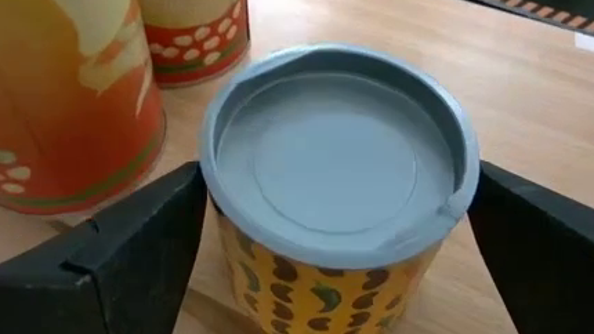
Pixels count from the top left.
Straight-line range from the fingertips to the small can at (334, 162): 0.009 meters.
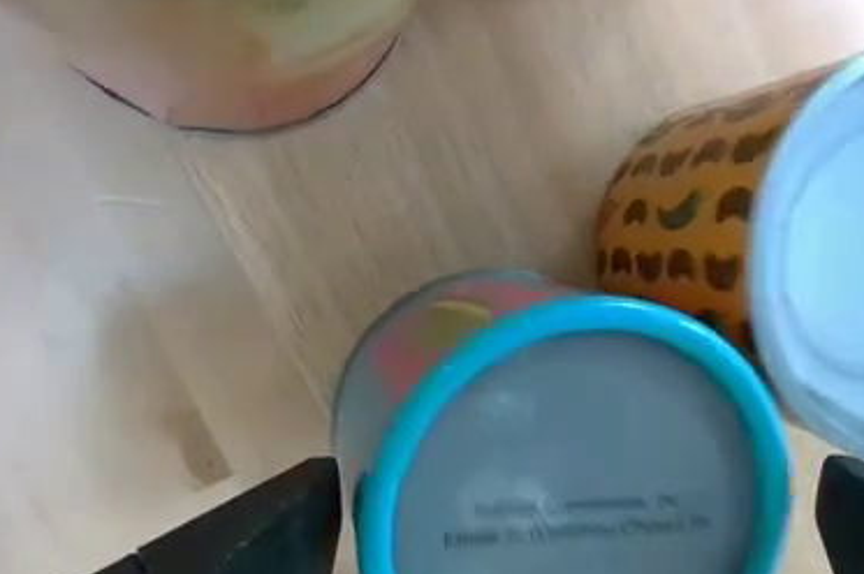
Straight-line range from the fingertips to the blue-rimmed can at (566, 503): 0.005 meters.
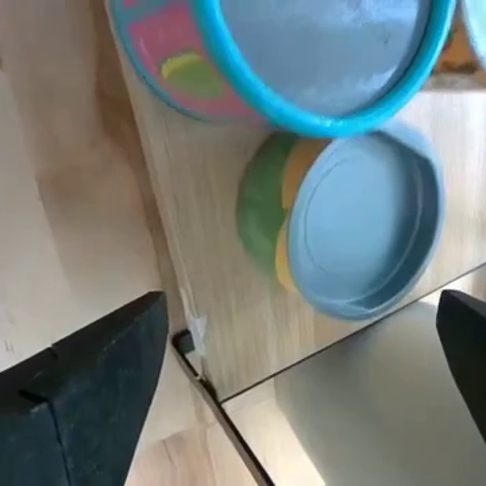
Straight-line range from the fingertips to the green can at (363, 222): 0.057 meters.
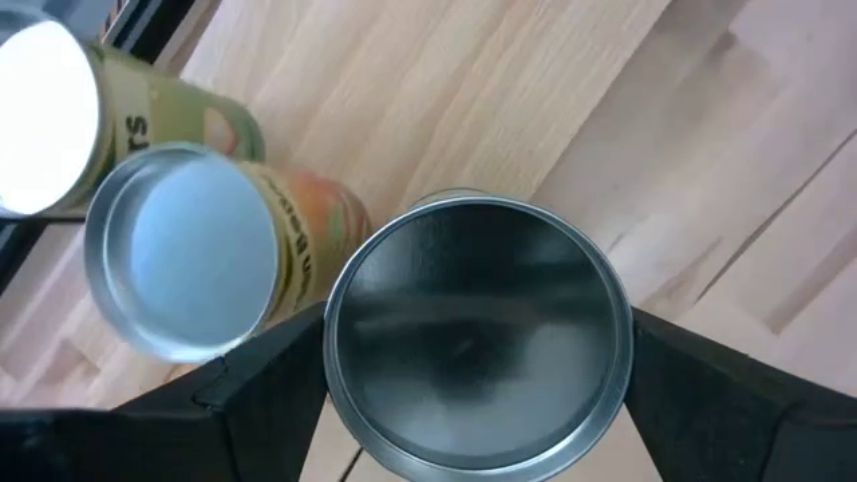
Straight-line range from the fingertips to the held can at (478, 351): 0.015 meters.
